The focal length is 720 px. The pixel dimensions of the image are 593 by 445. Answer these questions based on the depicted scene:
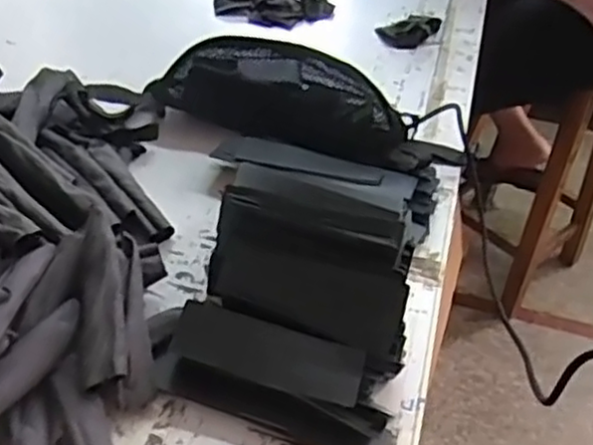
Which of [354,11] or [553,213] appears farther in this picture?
[553,213]

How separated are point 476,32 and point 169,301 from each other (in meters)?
0.634

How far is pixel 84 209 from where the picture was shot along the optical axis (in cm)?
66.0

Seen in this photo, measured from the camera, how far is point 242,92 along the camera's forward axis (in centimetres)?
82.9

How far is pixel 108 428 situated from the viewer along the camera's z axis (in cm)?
56.4

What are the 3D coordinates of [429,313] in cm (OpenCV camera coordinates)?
(12.2, 8.3, 67.6)

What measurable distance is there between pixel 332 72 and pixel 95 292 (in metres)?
0.384

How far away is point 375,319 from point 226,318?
0.397 feet

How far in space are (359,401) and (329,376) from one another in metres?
0.031

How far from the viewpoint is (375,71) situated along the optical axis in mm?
952

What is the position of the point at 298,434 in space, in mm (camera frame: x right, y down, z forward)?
(1, 163, 564)

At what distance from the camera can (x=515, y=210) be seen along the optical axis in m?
1.842

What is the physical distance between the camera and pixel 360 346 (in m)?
0.590

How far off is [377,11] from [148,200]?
541mm

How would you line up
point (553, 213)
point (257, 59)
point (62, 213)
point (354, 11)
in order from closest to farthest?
1. point (62, 213)
2. point (257, 59)
3. point (354, 11)
4. point (553, 213)

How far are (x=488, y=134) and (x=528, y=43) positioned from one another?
20.04 inches

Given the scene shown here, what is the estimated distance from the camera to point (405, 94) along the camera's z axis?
3.035 feet

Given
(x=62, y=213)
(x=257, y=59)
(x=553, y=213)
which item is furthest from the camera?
(x=553, y=213)

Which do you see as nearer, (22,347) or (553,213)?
(22,347)

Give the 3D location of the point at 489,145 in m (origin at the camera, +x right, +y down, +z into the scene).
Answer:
(0.440, -0.177, 1.669)

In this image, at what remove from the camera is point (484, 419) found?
59.06 inches

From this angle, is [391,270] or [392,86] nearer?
[391,270]

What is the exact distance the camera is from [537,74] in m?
1.221
